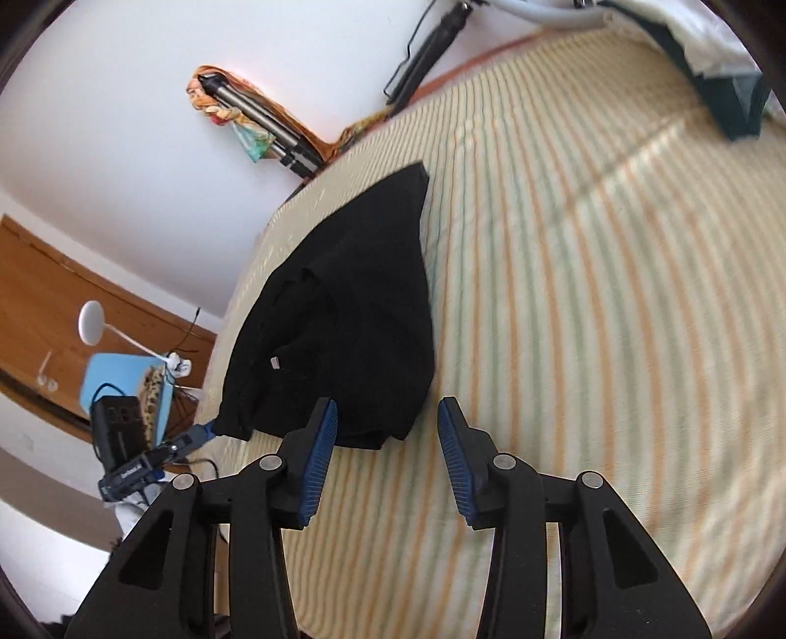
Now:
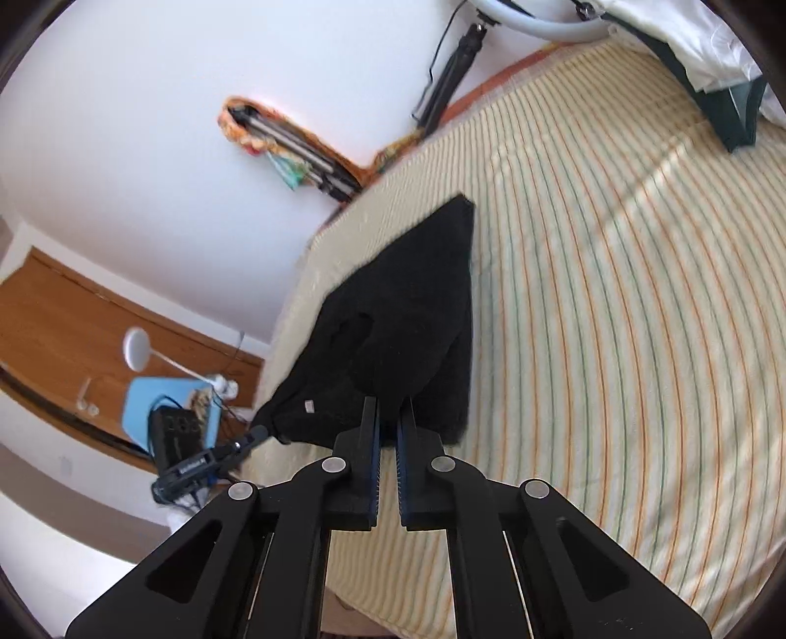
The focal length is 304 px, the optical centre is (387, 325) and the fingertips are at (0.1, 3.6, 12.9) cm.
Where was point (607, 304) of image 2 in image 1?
[572, 291]
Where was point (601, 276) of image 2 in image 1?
[567, 259]
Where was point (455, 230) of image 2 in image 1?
[409, 204]
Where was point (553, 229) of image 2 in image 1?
[513, 205]
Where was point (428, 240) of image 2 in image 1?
[378, 211]
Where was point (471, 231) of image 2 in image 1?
[422, 206]
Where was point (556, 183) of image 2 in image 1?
[523, 156]
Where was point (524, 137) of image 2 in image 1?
[494, 111]
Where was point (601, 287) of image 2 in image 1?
[565, 272]
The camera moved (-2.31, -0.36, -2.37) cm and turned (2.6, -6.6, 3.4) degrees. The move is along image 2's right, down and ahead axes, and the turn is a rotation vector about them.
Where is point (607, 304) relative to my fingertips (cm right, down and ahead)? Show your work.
In image 1: (572, 291)
Lens distortion: too large to triangulate
Depth ≈ 12.1 cm
Right of the camera ≈ 10.9 cm
Down from the camera ≈ -1.0 cm
From the fingertips = (right, down, depth) − fingertips = (10.9, -1.0, 12.1) − (0.1, 3.6, 12.9) = (10.8, -4.6, -0.8) cm
If I closed now, would that point be between the fingertips? no
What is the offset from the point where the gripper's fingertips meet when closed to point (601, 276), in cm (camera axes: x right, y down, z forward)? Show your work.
In image 1: (567, 259)
Lens distortion: large, but it has little effect on this depth
With the camera's turn undone = (567, 259) rotated by (-2.6, 6.6, -3.4) degrees = (612, 256)
Shift in y = 256 − 276 = -20 px
Pixels from centre = 256 − 325 = -69 px
Depth = (focal length × move down − pixels from centre × move ahead) ÷ shift = (304 × (-0.36) − (-69) × (-2.37)) ÷ (-20) = (-109.44 − 163.53) ÷ (-20) = -272.97 ÷ (-20) = 13.6 cm
Right of the camera ≈ 11.8 cm
Down from the camera ≈ -2.7 cm
From the fingertips = (right, down, depth) − fingertips = (11.8, -2.7, 13.6) − (0.1, 3.6, 12.9) = (11.7, -6.3, 0.7) cm
If I closed now, would that point be between the fingertips? no
